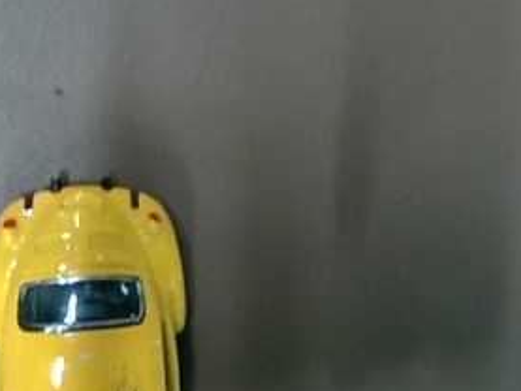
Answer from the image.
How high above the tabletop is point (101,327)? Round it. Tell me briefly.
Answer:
Its height is 0.04 m.
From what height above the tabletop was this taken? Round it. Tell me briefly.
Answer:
It's 0.18 m up.
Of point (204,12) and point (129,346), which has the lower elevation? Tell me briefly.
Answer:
It's point (204,12).
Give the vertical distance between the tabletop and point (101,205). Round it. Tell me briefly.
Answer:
Its height is 0.02 m.
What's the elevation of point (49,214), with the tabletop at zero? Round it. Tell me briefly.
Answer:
It's 0.02 m up.
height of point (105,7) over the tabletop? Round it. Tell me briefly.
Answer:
Its height is 0.00 m.
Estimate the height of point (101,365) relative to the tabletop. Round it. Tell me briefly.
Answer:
Its height is 0.04 m.
